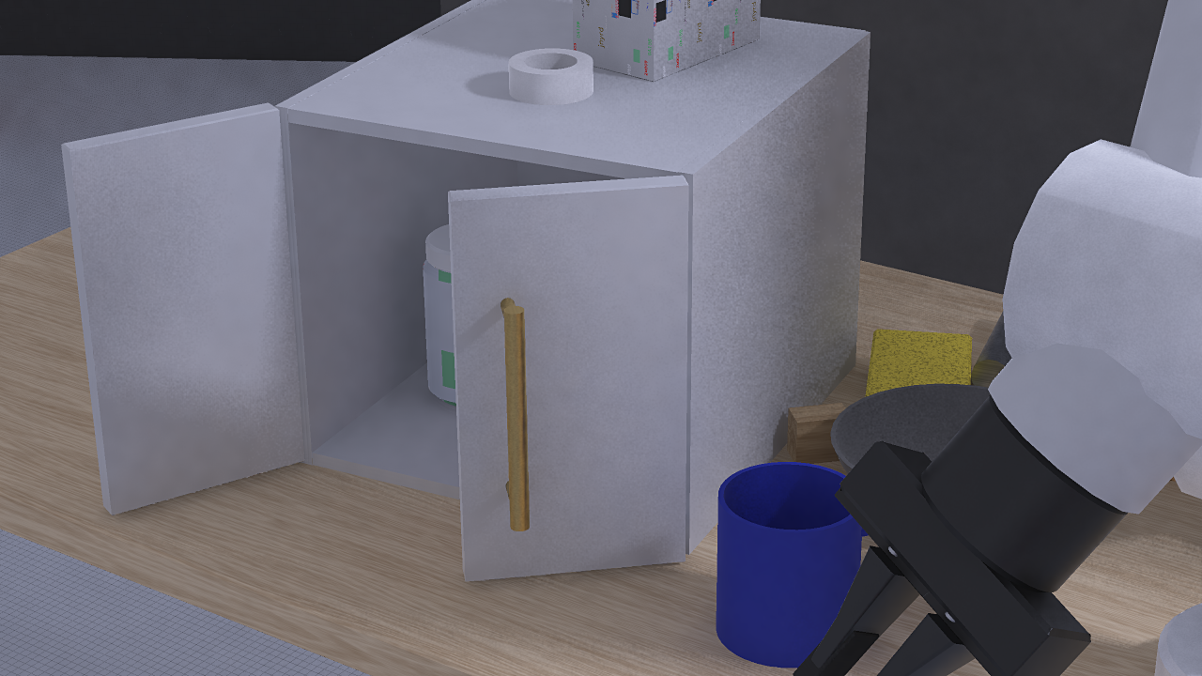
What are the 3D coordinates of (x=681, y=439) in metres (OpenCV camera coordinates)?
(0.046, 0.058, 1.273)

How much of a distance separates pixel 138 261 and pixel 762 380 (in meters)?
0.385

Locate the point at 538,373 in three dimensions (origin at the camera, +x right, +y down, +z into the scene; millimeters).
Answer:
(-35, 20, 1241)

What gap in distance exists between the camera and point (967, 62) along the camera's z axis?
1857mm

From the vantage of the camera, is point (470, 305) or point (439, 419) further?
point (439, 419)

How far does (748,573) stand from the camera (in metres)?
1.195

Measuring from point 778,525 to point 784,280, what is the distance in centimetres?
19.0

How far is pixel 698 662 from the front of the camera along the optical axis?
1.217 metres

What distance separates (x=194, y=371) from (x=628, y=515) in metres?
0.284

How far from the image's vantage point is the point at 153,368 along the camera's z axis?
1342 mm

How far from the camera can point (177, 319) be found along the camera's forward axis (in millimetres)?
1339

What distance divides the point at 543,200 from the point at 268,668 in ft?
5.101

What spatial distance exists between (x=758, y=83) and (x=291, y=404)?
0.353m

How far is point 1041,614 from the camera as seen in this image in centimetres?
78.2

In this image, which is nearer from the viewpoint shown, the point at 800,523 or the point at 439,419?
the point at 800,523

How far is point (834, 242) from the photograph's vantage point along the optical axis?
4.793ft

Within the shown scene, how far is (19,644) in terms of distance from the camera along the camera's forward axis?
8.822 ft

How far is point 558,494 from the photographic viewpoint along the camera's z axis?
4.183 feet

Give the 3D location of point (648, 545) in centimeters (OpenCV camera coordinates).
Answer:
(2.8, 12.0, 129.9)

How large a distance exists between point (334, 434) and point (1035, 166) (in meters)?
0.704
